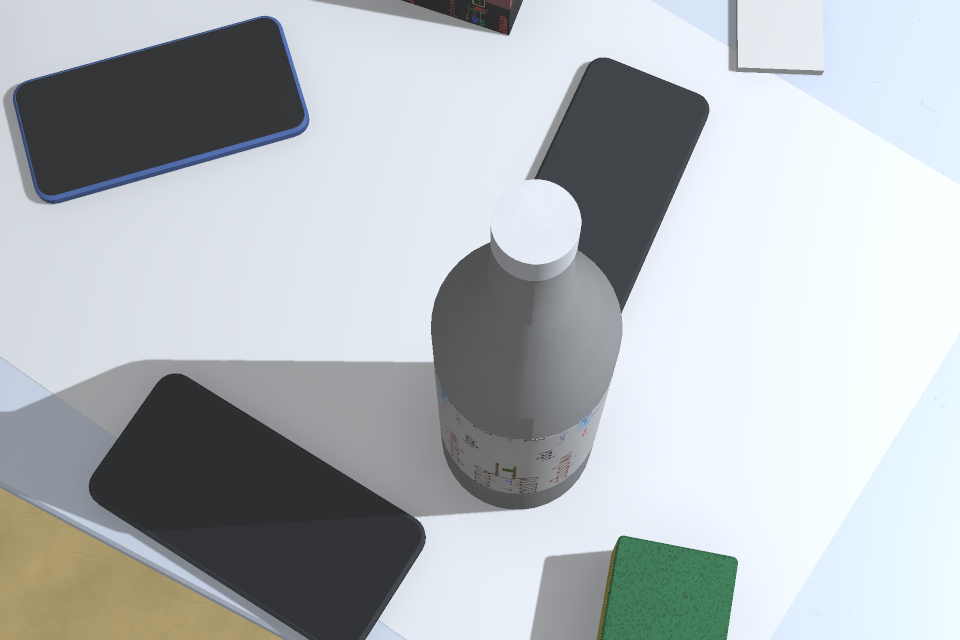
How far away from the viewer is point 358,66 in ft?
2.920

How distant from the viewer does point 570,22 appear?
89.8cm

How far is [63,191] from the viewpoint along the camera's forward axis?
0.859 m

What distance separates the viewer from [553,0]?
2.959 feet

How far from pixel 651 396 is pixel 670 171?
0.121m

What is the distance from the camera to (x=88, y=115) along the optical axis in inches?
34.35

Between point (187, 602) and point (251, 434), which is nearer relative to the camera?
point (251, 434)

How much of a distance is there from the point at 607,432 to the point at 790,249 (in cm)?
13.9

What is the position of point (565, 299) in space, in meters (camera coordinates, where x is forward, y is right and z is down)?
(0.589, 0.031, -0.007)

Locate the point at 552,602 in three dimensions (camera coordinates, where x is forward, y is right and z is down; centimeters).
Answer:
(80.3, 3.5, 13.8)

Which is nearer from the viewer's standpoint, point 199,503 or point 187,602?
point 199,503

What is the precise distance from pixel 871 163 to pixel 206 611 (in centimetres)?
107.2

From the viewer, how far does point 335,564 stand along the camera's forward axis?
2.626ft

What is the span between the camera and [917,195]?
0.867m

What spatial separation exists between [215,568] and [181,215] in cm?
18.9

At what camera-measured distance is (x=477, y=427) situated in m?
0.676

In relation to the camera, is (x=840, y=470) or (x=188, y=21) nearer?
(x=840, y=470)

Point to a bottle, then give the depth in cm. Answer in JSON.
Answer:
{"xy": [524, 352], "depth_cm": 60.9}
